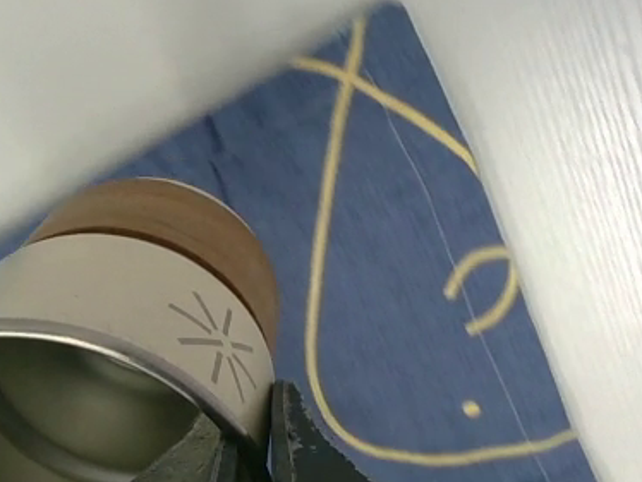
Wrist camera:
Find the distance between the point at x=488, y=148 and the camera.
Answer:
26.2 centimetres
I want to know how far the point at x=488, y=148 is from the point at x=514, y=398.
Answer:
10.7 centimetres
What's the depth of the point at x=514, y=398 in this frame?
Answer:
28.8 centimetres
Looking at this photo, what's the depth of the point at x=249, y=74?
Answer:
26.7 centimetres
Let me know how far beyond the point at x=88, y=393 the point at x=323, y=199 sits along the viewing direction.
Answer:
11.3 centimetres
